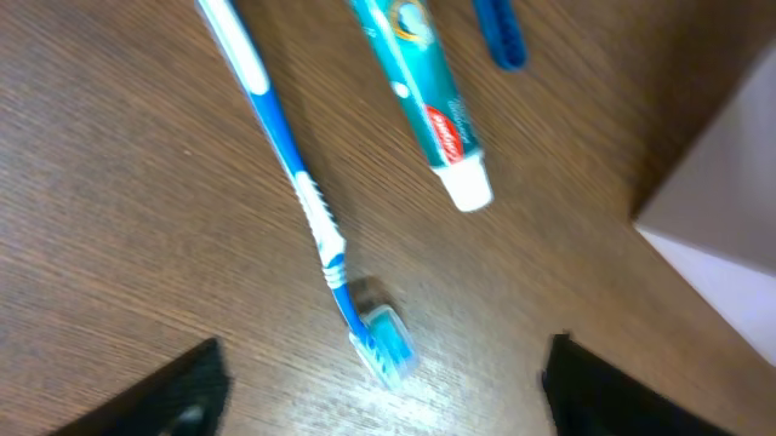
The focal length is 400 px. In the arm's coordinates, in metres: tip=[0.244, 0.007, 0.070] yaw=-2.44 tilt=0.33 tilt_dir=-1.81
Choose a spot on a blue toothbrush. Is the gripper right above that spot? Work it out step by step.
Blue toothbrush: at (381, 340)
Going straight down, the gripper lands at: (340, 255)
Offset right in the image ≈ 0.019 m
Offset up in the image ≈ -0.046 m
Image right, in the arm's axes = (cos(yaw), sin(yaw)) = (cos(-2.44), sin(-2.44)) = (-0.764, -0.645)
Image up, in the arm's axes = (-sin(yaw), cos(yaw)) = (0.645, -0.764)
Move = offset right × image right + offset up × image up = 0.019 × (-0.764, -0.645) + (-0.046) × (0.645, -0.764) = (-0.044, 0.023) m
Goal = tip + move = (0.244, 0.007) + (-0.044, 0.023) = (0.200, 0.030) m
Length of the move = √((-0.044)² + 0.023²) = 0.050 m
Lined up (within 0.02 m)? 0.050 ≥ 0.02, so no
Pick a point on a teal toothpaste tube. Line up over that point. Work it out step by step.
Teal toothpaste tube: at (397, 24)
Going straight down, the gripper lands at: (340, 255)
Offset right in the image ≈ 0.020 m
Offset up in the image ≈ 0.088 m
Image right, in the arm's axes = (cos(yaw), sin(yaw)) = (cos(-2.44), sin(-2.44)) = (-0.764, -0.645)
Image up, in the arm's axes = (-sin(yaw), cos(yaw)) = (0.645, -0.764)
Move = offset right × image right + offset up × image up = 0.020 × (-0.764, -0.645) + 0.088 × (0.645, -0.764) = (0.041, -0.080) m
Goal = tip + move = (0.244, 0.007) + (0.041, -0.080) = (0.285, -0.073) m
Length of the move = √(0.041² + (-0.080)²) = 0.090 m
Already lined up (within 0.02 m)? 0.090 ≥ 0.02, so no
